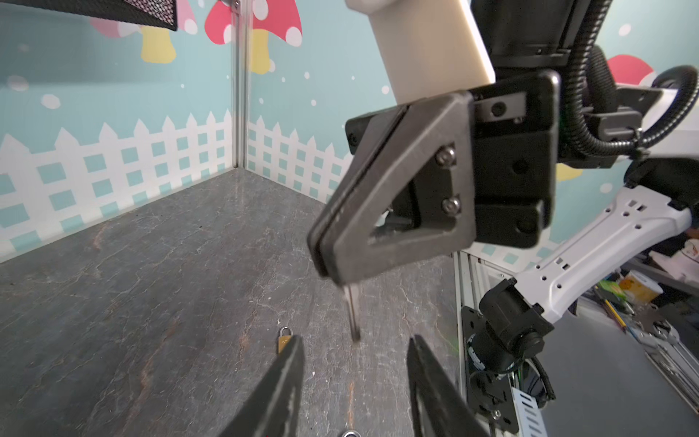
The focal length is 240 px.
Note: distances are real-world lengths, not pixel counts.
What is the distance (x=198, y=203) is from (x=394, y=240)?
627 millimetres

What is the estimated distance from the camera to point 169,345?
33.1cm

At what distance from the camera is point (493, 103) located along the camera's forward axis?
10.6 cm

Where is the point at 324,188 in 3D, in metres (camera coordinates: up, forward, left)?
(0.067, 0.770, 0.093)

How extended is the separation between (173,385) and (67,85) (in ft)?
1.563

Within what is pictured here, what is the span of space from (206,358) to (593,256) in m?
0.537

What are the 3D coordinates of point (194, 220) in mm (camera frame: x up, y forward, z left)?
(-20, 537, 351)

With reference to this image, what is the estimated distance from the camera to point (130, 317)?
34.7 cm

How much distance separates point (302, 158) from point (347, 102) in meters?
0.214

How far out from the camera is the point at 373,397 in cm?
34.2

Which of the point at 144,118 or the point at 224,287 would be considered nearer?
the point at 224,287

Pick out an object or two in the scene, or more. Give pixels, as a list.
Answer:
- key (352, 314)

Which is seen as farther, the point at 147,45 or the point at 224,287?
the point at 147,45

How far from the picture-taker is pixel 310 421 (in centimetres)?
30.4

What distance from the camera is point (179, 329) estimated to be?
1.149 feet

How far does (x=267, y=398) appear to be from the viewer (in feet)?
0.207

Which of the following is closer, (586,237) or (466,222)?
(466,222)

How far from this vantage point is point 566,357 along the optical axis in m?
0.479
